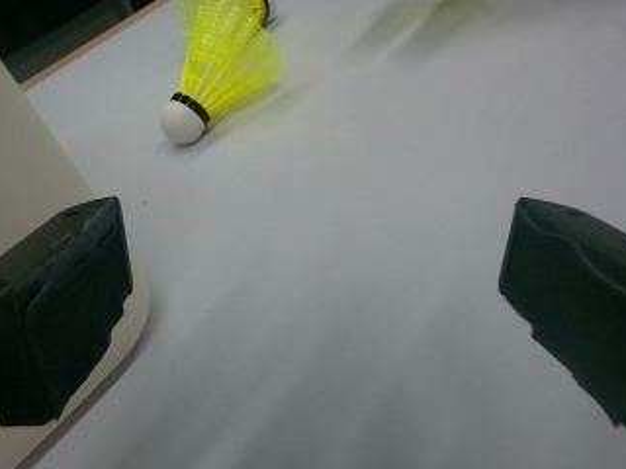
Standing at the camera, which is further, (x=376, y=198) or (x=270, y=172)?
(x=270, y=172)

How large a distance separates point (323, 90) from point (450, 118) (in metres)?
0.084

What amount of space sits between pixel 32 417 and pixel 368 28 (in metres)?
0.323

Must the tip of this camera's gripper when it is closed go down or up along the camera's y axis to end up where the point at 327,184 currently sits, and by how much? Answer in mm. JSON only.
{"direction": "up", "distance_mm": 31}

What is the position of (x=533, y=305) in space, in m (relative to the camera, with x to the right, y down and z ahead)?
(0.043, 0.014, 0.086)

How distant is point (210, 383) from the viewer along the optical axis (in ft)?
0.475

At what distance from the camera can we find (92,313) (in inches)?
3.08

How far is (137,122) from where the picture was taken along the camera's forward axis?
288 millimetres

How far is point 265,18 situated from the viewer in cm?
35.2

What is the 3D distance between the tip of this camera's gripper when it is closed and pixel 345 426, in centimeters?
5.4

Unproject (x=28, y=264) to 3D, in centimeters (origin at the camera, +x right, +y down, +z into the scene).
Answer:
(-4.7, 0.5, 6.6)

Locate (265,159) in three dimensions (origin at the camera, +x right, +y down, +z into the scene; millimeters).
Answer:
(-26, -41, 230)

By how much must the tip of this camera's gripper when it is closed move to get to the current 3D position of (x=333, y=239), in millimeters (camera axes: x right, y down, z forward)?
(6, -4, 68)

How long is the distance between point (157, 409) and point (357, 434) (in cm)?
6.8

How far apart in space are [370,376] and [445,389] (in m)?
0.022

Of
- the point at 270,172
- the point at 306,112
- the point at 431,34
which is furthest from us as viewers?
the point at 431,34

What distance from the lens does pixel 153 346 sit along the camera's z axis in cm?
15.9

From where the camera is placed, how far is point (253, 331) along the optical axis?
156 mm

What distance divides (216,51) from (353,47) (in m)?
0.103

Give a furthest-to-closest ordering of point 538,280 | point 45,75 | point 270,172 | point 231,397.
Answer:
point 45,75 > point 270,172 > point 231,397 > point 538,280

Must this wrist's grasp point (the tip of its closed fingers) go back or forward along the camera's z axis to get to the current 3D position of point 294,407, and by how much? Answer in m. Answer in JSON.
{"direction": "forward", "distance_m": 0.021}

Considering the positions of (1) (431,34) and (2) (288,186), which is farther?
(1) (431,34)

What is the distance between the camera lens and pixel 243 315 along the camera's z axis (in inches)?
6.38

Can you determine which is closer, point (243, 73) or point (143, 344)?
point (143, 344)

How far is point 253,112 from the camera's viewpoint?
267 millimetres

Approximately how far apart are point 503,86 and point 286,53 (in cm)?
15.7

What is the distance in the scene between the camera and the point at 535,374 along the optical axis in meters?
0.130
